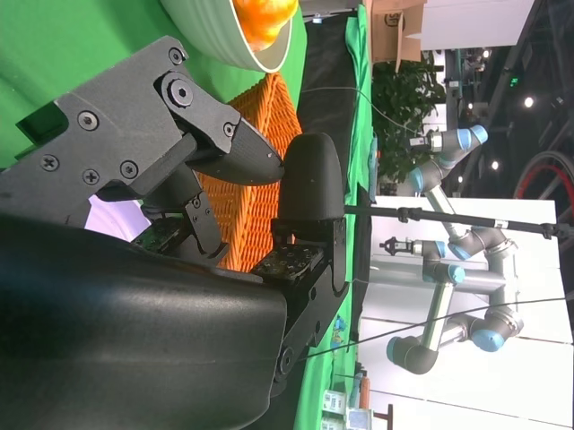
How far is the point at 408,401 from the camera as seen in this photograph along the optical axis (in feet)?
5.384

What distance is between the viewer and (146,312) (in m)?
0.073

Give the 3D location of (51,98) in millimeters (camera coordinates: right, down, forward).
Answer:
(-158, -76, 227)

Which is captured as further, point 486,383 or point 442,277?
point 486,383

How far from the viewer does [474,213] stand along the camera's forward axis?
5.908ft

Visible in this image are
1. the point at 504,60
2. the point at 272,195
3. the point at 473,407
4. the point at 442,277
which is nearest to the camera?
the point at 272,195

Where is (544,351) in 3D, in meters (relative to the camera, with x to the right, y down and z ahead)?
(1.140, 0.619, 1.550)

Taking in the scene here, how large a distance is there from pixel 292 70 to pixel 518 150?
4.942m

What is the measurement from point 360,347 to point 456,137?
111.1 cm

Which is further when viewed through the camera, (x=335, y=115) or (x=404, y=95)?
(x=404, y=95)

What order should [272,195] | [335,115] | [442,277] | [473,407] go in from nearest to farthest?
[272,195] → [335,115] → [442,277] → [473,407]

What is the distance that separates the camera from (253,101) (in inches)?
15.22

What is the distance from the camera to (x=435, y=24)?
2.139m

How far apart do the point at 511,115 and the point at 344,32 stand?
466.9 centimetres

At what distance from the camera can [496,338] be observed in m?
1.389

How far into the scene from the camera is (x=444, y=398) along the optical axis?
160.8cm

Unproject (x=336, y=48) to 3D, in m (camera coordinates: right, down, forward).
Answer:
(0.147, -0.536, 1.122)

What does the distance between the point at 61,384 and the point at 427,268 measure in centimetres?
149.0

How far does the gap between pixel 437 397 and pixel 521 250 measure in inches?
32.14

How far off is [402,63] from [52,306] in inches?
158.51

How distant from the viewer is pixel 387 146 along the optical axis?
3.596 metres

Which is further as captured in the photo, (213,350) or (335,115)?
(335,115)

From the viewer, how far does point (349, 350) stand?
48.47 inches
